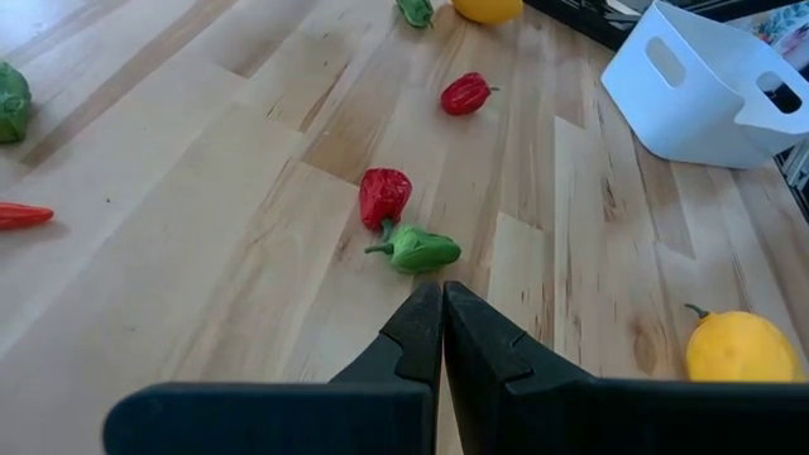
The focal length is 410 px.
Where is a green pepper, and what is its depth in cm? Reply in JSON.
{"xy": [420, 250], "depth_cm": 20.5}
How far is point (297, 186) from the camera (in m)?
0.22
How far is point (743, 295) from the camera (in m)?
0.32
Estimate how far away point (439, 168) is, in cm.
27.2
